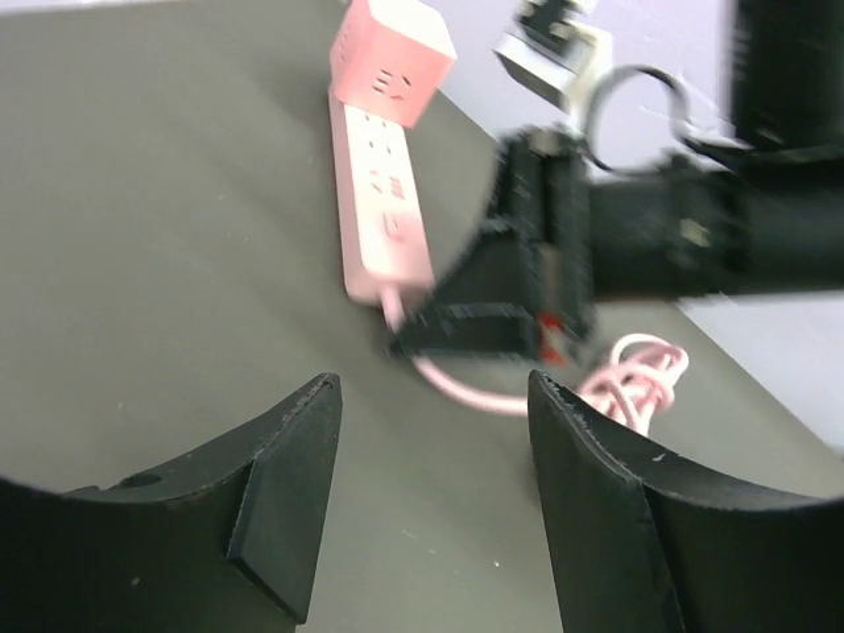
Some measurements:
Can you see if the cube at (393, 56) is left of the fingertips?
yes
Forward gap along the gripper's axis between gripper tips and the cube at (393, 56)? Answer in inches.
9.8 in from the fingertips.
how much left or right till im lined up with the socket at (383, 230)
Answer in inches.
For the socket at (383, 230): 1.1 in left.
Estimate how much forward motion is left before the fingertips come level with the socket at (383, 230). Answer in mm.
Roughly 144 mm.
